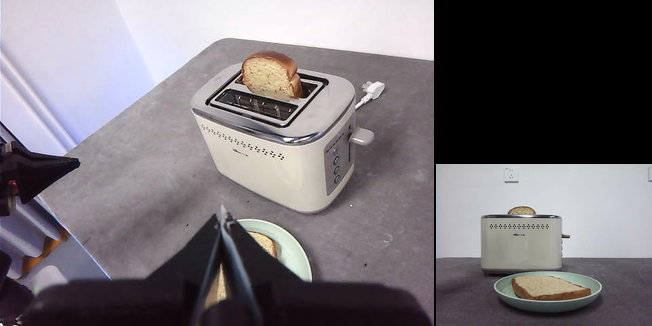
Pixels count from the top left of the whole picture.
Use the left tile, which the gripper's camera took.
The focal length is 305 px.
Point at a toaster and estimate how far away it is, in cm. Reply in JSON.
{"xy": [271, 150], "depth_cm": 42.3}
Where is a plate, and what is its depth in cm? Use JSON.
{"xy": [295, 251], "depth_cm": 47.2}
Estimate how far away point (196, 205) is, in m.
0.60
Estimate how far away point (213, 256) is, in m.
0.10
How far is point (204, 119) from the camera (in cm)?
49.2
